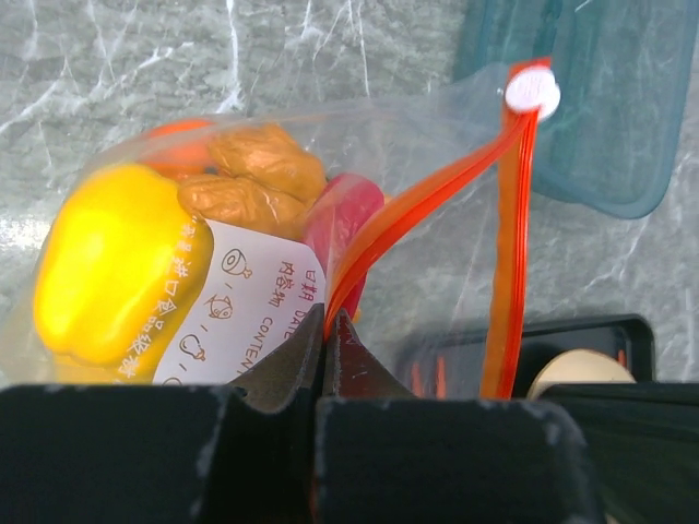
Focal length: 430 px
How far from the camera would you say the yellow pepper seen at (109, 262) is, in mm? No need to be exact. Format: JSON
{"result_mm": 186}
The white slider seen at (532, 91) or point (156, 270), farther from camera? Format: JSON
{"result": "point (156, 270)"}
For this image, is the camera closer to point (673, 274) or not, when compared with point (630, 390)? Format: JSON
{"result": false}
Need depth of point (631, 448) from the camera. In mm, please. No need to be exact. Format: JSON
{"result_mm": 99}
